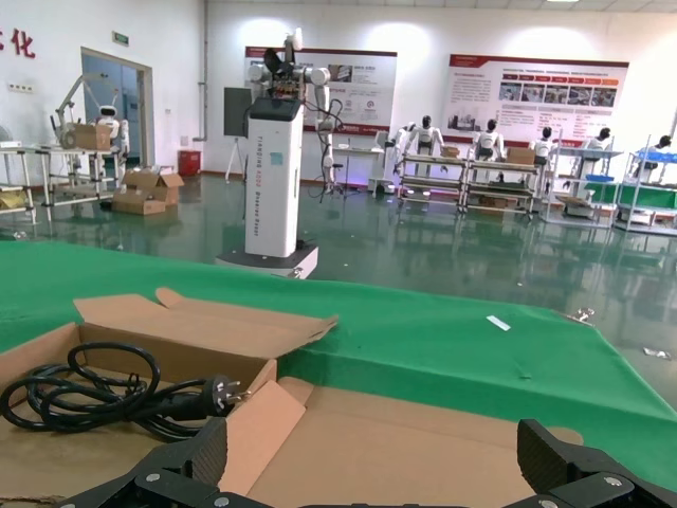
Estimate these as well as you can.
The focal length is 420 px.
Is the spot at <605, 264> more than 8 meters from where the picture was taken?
No
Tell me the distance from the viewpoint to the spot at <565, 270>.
3.6 meters
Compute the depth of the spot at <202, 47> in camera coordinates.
6.6 meters
